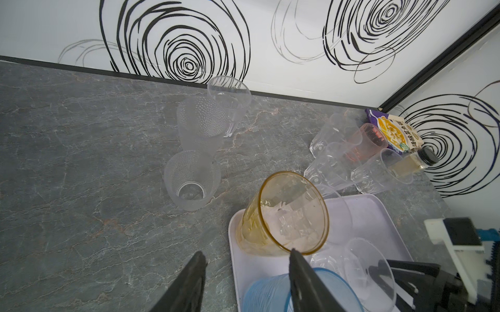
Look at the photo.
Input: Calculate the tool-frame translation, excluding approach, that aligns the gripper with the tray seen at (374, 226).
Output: You'd move 0.284 m right and 0.215 m down.
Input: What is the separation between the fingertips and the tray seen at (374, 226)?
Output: Looks like 0.419 m.
